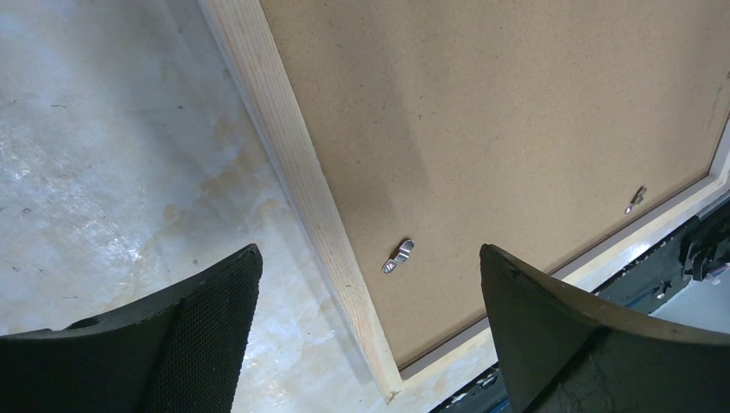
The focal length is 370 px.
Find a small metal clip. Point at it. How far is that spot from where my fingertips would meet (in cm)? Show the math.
Where the fingertips would meet: at (371, 255), depth: about 14.9 cm
Small metal clip: at (404, 249), depth: about 20.6 cm
Ahead = object depth - fingertip depth = 20.6 - 14.9 = 5.7 cm
Right of the fingertips: about 1.8 cm
Down from the fingertips: about 0.5 cm
Total distance = sqrt(ahead^2 + right^2 + down^2) = sqrt(5.7^2 + 1.8^2 + 0.5^2) = 6.0 cm
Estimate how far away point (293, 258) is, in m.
0.177
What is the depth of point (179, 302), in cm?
8.7
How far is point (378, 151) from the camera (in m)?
0.171
